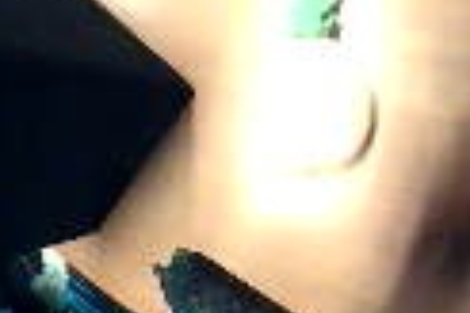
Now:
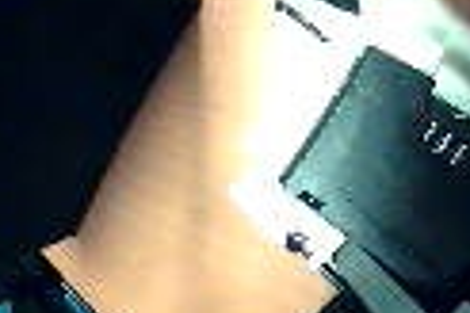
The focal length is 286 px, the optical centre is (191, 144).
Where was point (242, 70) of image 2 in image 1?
[209, 126]
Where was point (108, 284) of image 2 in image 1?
[118, 264]
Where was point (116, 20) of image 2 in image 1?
[154, 102]
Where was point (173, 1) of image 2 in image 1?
[178, 93]
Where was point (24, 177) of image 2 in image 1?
[90, 177]
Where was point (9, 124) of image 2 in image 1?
[98, 146]
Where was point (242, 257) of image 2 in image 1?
[209, 222]
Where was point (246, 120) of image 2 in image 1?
[210, 150]
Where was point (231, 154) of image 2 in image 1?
[203, 167]
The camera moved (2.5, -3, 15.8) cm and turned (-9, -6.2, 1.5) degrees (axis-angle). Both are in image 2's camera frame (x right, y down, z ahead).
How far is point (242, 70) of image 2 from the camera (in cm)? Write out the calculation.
In image 1: (209, 126)
Lens distortion: small
With the camera's turn undone = (209, 126) rotated by (9, 6.2, -1.5) degrees = (240, 79)
Shift in y = 79 - 70 = 9 px, too small to triangulate
Estimated depth ≈ 14.3 cm
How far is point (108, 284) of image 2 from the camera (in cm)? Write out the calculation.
In image 1: (118, 264)
Lens distortion: too large to triangulate
Estimated depth ≈ 27.2 cm
